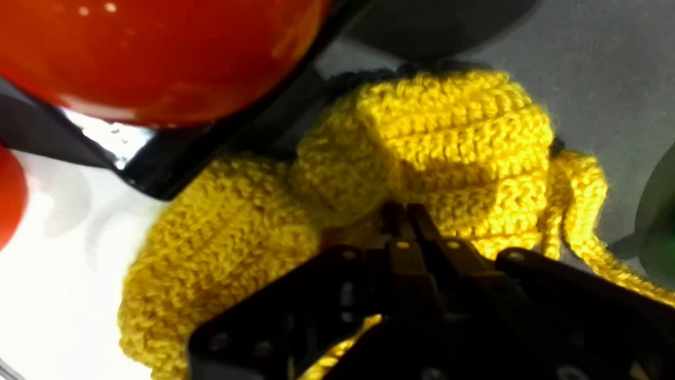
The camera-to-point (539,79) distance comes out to 18.0cm.
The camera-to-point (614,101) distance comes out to 18.4cm.
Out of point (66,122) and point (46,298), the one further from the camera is point (46,298).
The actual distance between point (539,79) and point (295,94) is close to 11.3cm.
